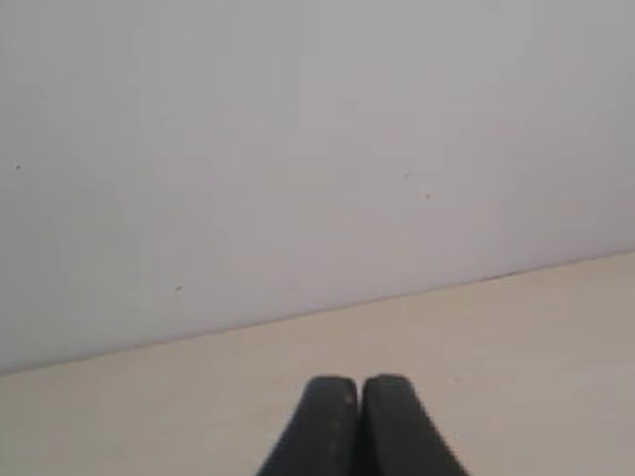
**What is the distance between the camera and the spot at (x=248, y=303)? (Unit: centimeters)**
about 72.0cm

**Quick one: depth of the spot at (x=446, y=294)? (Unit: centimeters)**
about 70.0cm

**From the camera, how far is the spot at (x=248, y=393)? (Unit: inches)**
about 24.2in

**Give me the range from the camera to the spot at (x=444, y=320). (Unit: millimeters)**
about 662mm

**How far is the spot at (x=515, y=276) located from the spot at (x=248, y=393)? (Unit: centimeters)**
about 23.9cm

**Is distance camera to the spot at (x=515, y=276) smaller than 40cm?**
no

